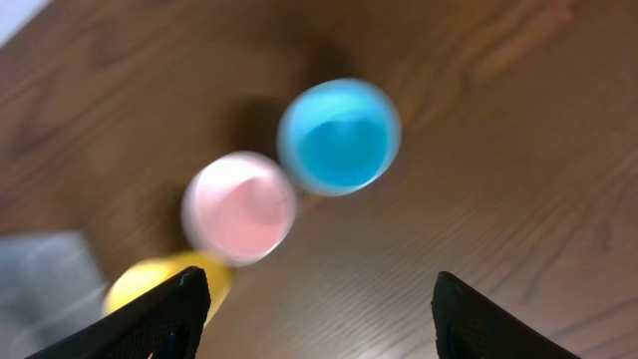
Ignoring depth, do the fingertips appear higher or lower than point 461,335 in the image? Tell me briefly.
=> The fingertips are higher in the image.
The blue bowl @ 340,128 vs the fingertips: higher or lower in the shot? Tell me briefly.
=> The blue bowl @ 340,128 is higher in the shot.
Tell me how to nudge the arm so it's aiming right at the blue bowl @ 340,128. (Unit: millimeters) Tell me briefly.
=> The move is 16 millimeters to the right and 7 millimeters up.
